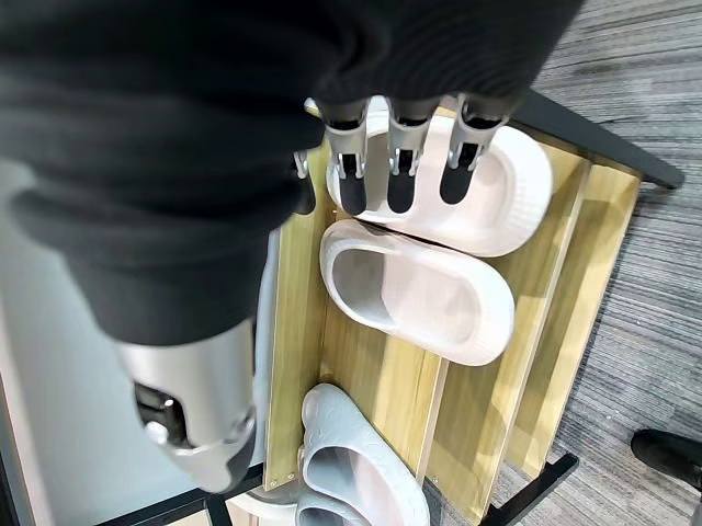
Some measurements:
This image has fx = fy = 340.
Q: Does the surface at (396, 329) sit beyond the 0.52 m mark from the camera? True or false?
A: False.
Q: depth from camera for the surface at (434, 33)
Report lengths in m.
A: Around 0.055 m.
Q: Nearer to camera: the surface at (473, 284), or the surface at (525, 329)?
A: The surface at (473, 284).
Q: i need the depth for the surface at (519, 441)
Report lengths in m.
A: Around 0.624 m.
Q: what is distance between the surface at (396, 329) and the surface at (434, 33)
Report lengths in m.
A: Around 0.291 m.
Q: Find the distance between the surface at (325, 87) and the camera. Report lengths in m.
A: Around 0.065 m.
